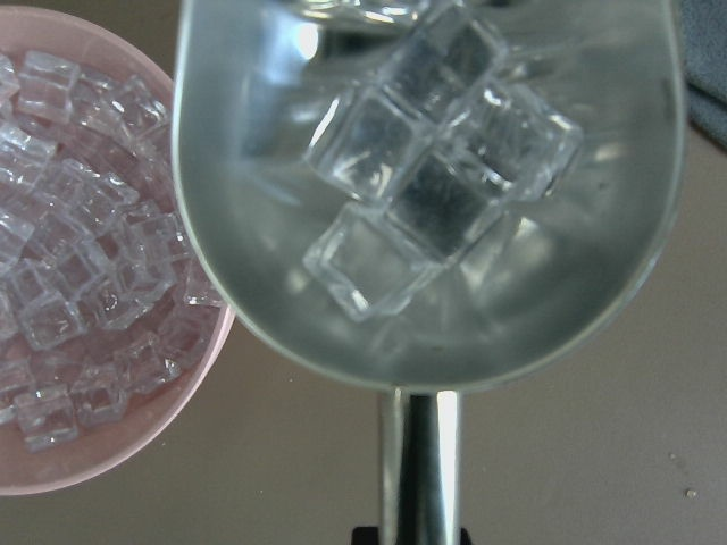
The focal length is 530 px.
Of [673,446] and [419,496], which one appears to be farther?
[673,446]

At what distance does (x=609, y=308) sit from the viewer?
0.429 ft

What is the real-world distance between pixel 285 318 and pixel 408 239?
0.031 m

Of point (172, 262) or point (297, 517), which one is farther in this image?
point (297, 517)

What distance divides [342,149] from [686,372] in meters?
0.262

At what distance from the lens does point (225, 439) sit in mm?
303

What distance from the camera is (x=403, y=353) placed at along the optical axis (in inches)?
4.07

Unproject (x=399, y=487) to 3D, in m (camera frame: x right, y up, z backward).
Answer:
(0.006, -0.039, -0.094)

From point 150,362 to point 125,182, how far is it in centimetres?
9.0

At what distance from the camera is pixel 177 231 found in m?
0.249

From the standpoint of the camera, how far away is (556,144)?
11.0 centimetres

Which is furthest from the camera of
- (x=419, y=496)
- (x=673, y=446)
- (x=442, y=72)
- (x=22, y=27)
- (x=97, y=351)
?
(x=673, y=446)

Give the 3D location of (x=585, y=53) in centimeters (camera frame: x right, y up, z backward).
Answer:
(4.7, 4.6, -11.2)

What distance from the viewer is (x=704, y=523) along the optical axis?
0.286m

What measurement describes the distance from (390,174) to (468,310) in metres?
0.034

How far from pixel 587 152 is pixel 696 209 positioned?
224 mm

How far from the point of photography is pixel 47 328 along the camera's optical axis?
25.9 centimetres

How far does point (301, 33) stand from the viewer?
0.372 ft

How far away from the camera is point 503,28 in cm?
11.4

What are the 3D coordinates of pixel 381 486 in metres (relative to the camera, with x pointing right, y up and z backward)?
(0.003, -0.040, -0.097)

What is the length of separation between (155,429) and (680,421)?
269 millimetres

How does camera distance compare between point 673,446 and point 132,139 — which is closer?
point 132,139

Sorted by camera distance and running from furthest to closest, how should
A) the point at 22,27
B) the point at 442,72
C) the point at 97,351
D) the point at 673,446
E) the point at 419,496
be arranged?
the point at 673,446 → the point at 97,351 → the point at 22,27 → the point at 442,72 → the point at 419,496
